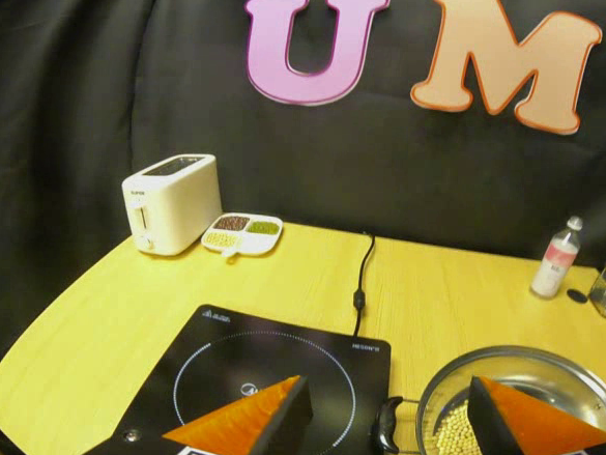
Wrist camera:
Operator: Guess how far the white toaster near (171, 201) is from the lens. Answer in mm.
Robot: About 567 millimeters
Operator: Report the depth value at the induction cooktop near (247, 360). Answer in mm.
Robot: About 357 millimeters
Operator: depth of point (583, 309)
Answer in mm.
Robot: About 491 millimeters
